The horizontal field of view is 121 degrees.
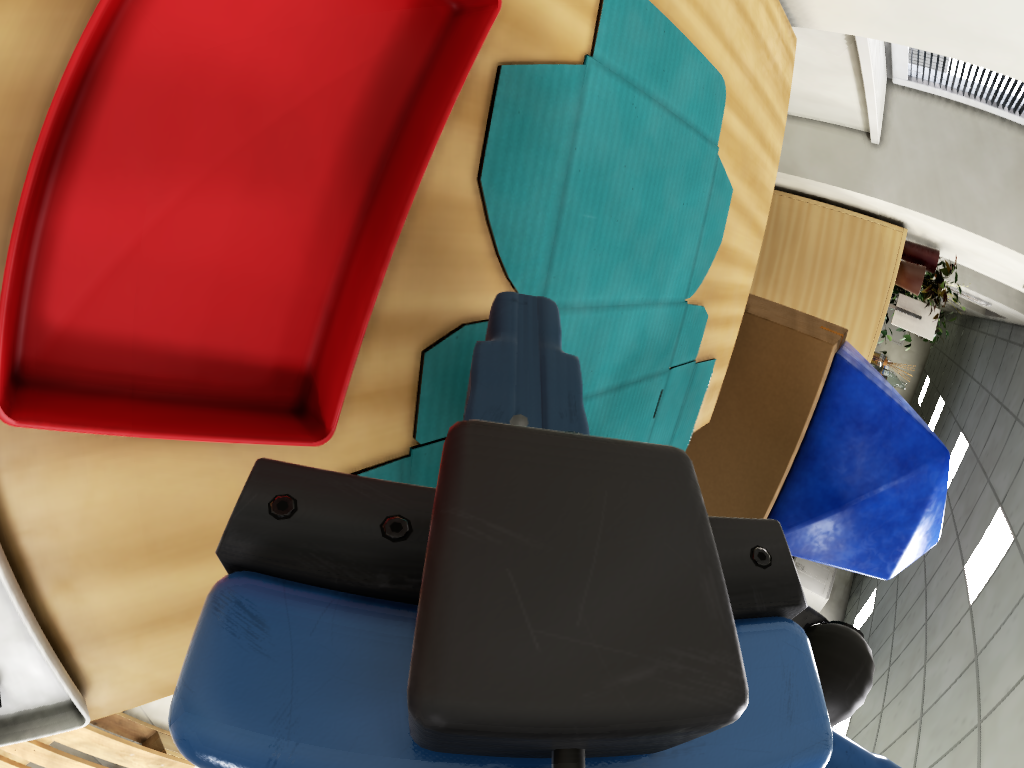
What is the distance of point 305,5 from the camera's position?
12.6cm

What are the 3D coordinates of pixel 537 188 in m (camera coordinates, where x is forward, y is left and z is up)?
(0.251, -0.014, 0.107)

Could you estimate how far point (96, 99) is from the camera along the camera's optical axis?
3.60 inches

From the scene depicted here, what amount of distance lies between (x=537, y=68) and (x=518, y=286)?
0.123m

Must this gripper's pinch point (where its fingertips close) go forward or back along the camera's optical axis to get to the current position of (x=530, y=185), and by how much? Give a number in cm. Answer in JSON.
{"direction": "forward", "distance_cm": 8.9}

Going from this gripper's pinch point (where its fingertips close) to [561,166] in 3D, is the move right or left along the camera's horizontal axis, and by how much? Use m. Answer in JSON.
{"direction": "right", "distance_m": 0.026}

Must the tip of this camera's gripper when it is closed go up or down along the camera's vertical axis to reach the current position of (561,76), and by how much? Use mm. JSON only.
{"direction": "up", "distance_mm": 151}

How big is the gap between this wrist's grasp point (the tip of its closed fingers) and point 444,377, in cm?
10.6

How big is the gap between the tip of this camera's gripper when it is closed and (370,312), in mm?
59

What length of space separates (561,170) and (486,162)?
0.059 metres

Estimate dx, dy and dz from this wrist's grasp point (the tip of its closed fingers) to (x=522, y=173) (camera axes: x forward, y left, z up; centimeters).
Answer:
(8.1, -0.3, 9.3)

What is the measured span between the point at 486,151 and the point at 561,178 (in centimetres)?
6.2

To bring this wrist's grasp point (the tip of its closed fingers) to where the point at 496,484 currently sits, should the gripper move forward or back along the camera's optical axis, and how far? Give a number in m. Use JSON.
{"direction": "back", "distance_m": 0.108}

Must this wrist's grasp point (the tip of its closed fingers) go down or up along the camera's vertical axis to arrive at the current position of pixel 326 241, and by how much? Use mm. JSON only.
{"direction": "up", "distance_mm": 39}

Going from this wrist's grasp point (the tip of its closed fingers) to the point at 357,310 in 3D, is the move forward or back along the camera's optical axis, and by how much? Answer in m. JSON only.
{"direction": "forward", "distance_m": 0.020}

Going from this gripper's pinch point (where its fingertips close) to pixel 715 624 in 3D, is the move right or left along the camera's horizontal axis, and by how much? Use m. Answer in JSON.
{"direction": "right", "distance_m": 0.017}

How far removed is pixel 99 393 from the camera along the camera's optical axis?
0.126 m

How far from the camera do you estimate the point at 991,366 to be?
352.7 cm

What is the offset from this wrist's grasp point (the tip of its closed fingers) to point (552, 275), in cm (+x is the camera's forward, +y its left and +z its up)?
(13.2, -2.2, 4.9)

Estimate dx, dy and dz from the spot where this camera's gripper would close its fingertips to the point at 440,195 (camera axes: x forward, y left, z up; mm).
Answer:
(54, 36, 70)
